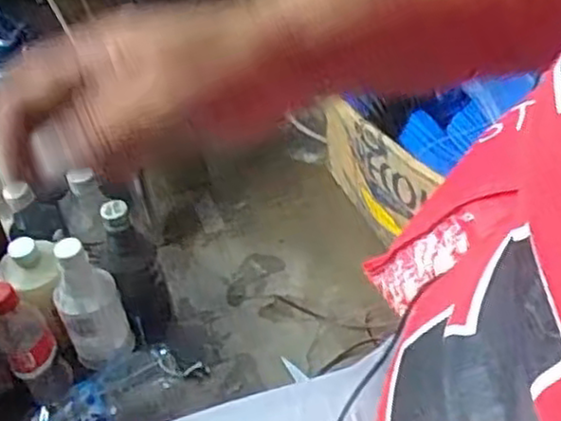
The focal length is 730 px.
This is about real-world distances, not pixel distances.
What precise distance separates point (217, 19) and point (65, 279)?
1.745ft

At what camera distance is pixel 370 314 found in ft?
2.878

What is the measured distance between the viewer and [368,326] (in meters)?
0.871

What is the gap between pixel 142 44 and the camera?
0.281 m

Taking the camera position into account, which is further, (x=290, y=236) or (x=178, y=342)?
(x=290, y=236)

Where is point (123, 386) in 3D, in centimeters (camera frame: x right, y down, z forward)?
(-17.2, 19.3, 80.0)

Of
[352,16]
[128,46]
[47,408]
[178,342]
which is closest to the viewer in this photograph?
[128,46]

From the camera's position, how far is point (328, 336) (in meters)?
0.878

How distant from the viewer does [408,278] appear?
607 mm

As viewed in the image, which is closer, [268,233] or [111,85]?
[111,85]

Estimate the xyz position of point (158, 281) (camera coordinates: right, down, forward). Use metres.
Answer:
(-0.142, 0.083, 0.853)

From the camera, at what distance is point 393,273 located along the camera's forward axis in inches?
24.78

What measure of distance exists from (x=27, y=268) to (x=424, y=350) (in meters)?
0.640

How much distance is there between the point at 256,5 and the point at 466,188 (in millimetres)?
318

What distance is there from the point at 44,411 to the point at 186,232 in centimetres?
30.9

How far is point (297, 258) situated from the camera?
3.156 feet

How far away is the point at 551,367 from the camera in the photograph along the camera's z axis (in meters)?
0.166

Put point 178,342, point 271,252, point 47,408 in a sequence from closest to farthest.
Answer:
point 47,408 < point 178,342 < point 271,252

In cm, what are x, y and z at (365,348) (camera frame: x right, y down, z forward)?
(9.9, 16.0, 85.3)

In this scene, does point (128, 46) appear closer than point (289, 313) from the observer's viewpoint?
Yes

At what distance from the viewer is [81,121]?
285mm

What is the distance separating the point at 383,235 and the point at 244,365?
0.237m

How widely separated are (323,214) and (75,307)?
14.40 inches
